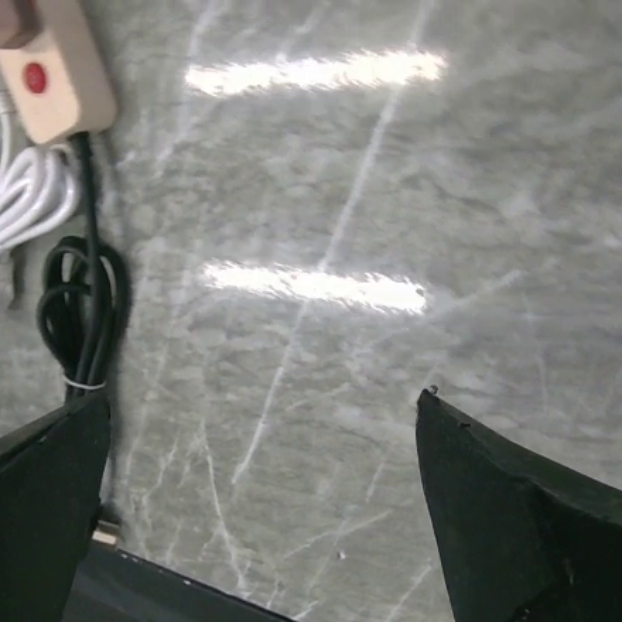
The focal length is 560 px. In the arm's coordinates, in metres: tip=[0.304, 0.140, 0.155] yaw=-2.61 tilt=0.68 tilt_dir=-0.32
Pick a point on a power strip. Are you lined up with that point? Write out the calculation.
Power strip: pixel (57, 78)
Where the gripper would land if lowered vertically: (413, 276)
Offset right in the image ~ -0.185 m
Offset up in the image ~ 0.091 m
Image right, in the arm's axes = (cos(yaw), sin(yaw)) = (cos(-2.61), sin(-2.61)) = (-0.862, -0.507)
Image up, in the arm's axes = (-sin(yaw), cos(yaw)) = (0.507, -0.862)
Move = offset right * image right + offset up * image up = -0.185 * (-0.862, -0.507) + 0.091 * (0.507, -0.862) = (0.206, 0.015) m
Target = tip + move = (0.304, 0.140) + (0.206, 0.015) = (0.510, 0.155) m
Length of the move = sqrt(0.206**2 + 0.015**2) = 0.207 m
Lined up (within 0.02 m)? 0.207 >= 0.02, so no
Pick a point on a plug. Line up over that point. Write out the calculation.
Plug: pixel (0, 24)
Where the gripper would land if lowered vertically: (413, 276)
Offset right in the image ~ -0.189 m
Offset up in the image ~ 0.114 m
Image right, in the arm's axes = (cos(yaw), sin(yaw)) = (cos(-2.61), sin(-2.61)) = (-0.862, -0.507)
Image up, in the arm's axes = (-sin(yaw), cos(yaw)) = (0.507, -0.862)
Move = offset right * image right + offset up * image up = -0.189 * (-0.862, -0.507) + 0.114 * (0.507, -0.862) = (0.221, -0.002) m
Target = tip + move = (0.304, 0.140) + (0.221, -0.002) = (0.525, 0.138) m
Length of the move = sqrt(0.221**2 + (-0.002)**2) = 0.221 m
Lined up before moving (within 0.02 m)? 0.221 >= 0.02, so no
